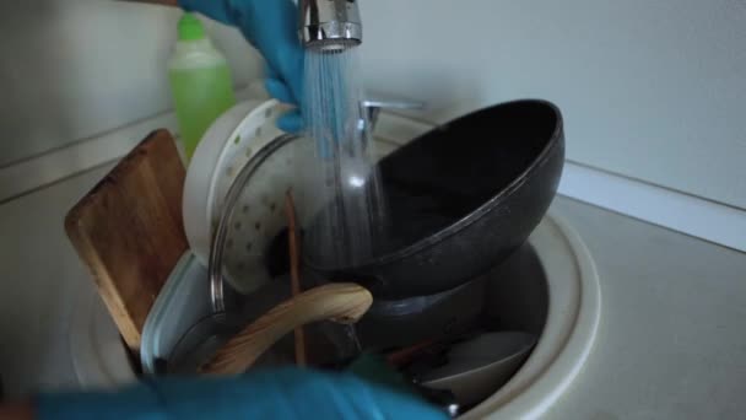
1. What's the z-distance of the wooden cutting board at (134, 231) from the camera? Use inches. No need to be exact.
approximately 28 inches
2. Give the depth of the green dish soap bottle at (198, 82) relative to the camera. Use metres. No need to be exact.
approximately 0.95 metres
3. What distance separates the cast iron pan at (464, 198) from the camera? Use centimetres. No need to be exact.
approximately 88 centimetres
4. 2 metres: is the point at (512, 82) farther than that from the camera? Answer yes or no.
no
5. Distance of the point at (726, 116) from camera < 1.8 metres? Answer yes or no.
yes
